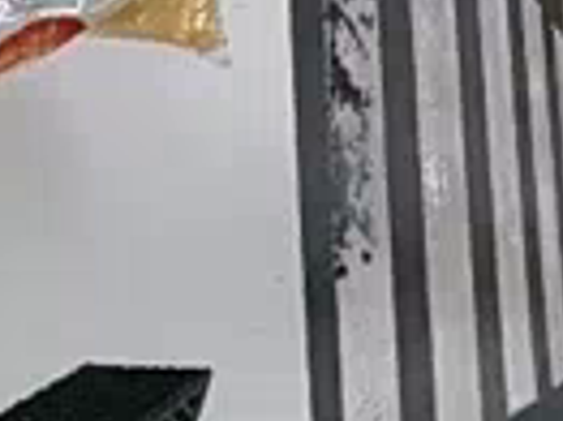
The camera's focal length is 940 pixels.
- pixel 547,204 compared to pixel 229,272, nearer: Pixel 229,272
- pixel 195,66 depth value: 578mm
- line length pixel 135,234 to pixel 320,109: 2050mm
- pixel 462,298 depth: 3499mm
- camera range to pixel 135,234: 519mm
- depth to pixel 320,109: 2542mm
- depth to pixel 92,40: 499mm
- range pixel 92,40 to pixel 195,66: 90mm
